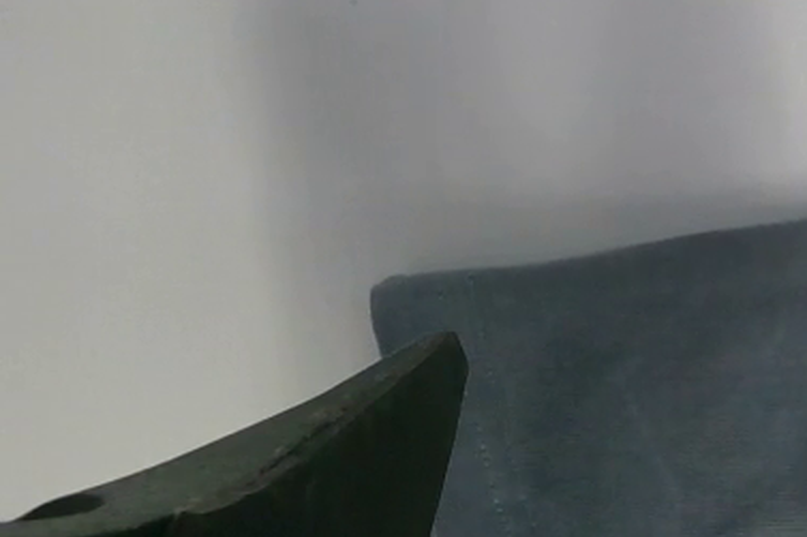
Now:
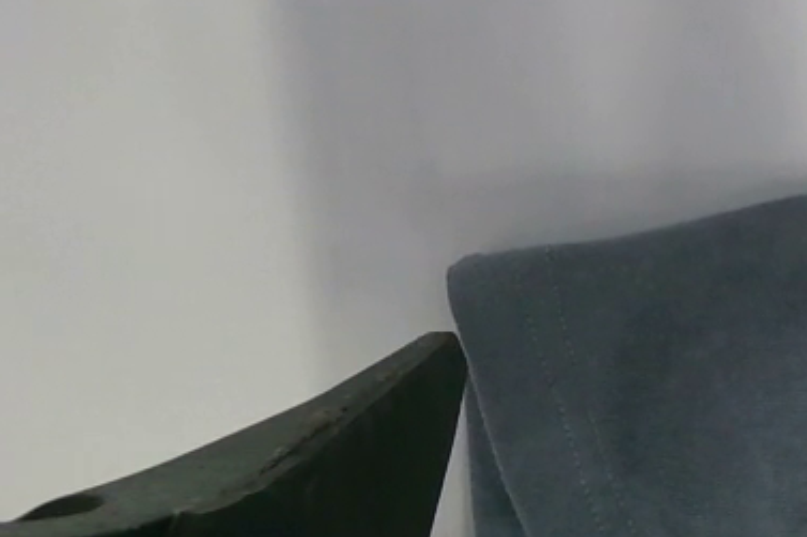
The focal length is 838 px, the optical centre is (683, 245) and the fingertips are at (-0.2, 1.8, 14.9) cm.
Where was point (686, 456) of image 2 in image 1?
[598, 478]
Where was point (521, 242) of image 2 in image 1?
[445, 265]
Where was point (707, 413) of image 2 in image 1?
[620, 437]
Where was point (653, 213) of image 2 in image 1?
[578, 241]
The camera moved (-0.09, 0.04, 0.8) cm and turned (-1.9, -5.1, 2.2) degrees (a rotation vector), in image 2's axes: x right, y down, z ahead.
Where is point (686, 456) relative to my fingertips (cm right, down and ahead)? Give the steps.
Same point in image 1: (598, 478)
Lens distortion: small
Corrected for the turn = (598, 478) rotated by (1.9, 5.1, -2.2) degrees = (682, 449)
Shift in y = 449 - 456 = -7 px, too small to triangulate
Estimated depth: about 17.1 cm
Right of the camera = (x - centre x) * depth / focal length = (686 - 683) * 17.1 / 838 = 0.1 cm
Down from the camera = (y - centre y) * depth / focal length = (456 - 245) * 17.1 / 838 = 4.3 cm
From the fingertips = (right, down, depth) - fingertips = (0.1, 4.3, 17.1) - (-0.2, 1.8, 14.9) = (0.3, 2.5, 2.2) cm
Between the fingers? no
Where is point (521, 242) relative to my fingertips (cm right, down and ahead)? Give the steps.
Same point in image 1: (445, 265)
Lens distortion: small
Corrected for the turn = (445, 265) rotated by (1.9, 5.1, -2.2) degrees = (524, 245)
Shift in x = 524 - 521 = 3 px, too small to triangulate
Estimated depth: about 17.0 cm
Right of the camera = (x - centre x) * depth / focal length = (521 - 683) * 17.0 / 838 = -3.3 cm
Down from the camera = (y - centre y) * depth / focal length = (242 - 245) * 17.0 / 838 = -0.1 cm
From the fingertips = (right, down, depth) - fingertips = (-3.3, -0.1, 17.0) - (-0.2, 1.8, 14.9) = (-3.1, -1.9, 2.1) cm
Between the fingers? no
